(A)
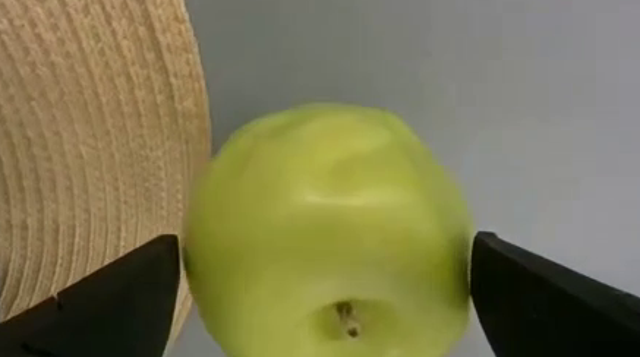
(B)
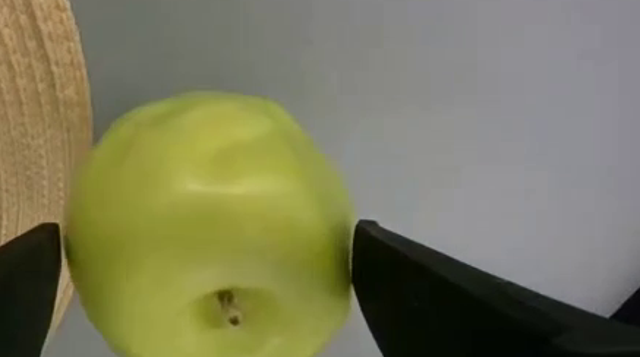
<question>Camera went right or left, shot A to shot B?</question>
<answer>Right</answer>
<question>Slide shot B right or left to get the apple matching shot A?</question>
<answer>Right</answer>
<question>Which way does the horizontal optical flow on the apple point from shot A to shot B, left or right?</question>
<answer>Left</answer>
